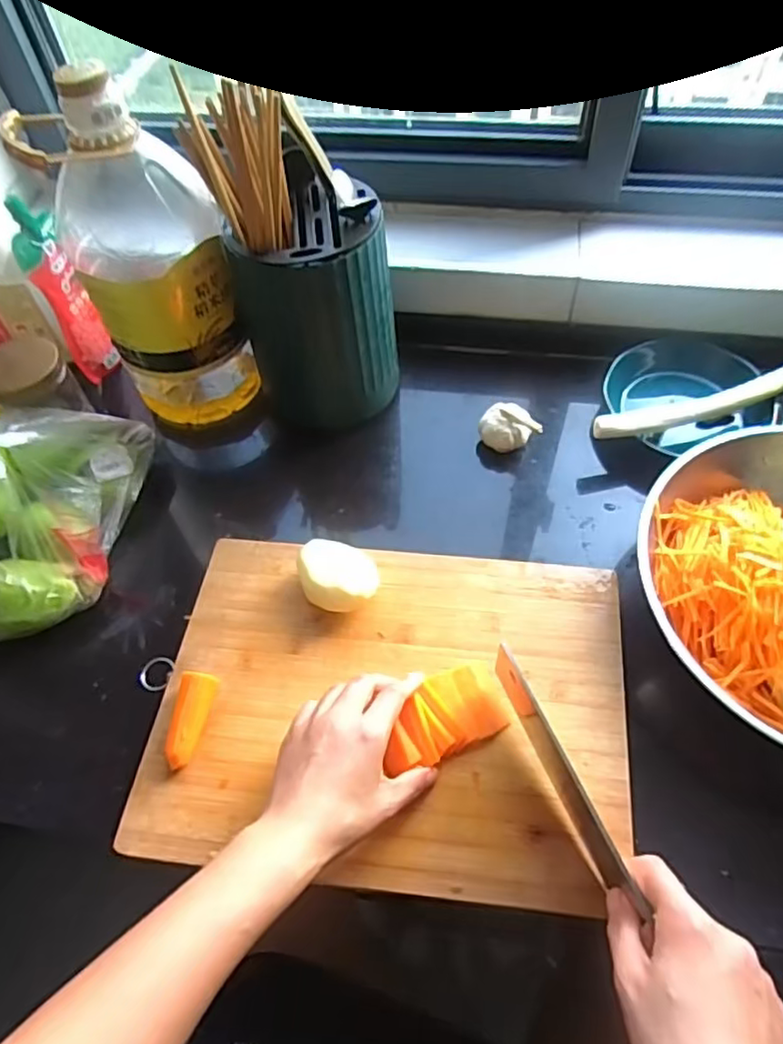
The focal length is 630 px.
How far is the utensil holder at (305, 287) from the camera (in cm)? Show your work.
Edges: (286, 135), (318, 430)
True span ≈ 29.9 cm
Span in the image = √((318 − 286)² + (430 − 135)²) = 297 px
Distance from the camera = focal length × true span / span in the image = 630 × 29.9 / 297 = 63.4 cm
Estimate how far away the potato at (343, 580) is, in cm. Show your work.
Edges: (297, 575), (379, 575)
True span ≈ 7.2 cm
Span in the image = 379 − 297 = 82 px
Distance from the camera = focal length × true span / span in the image = 630 × 7.2 / 82 = 55.3 cm
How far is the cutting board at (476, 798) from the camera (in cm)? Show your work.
Edges: (113, 839), (633, 835)
True span ≈ 42.0 cm
Span in the image = √((633 − 113)² + (839 − 835)²) = 520 px
Distance from the camera = focal length × true span / span in the image = 630 × 42.0 / 520 = 50.9 cm
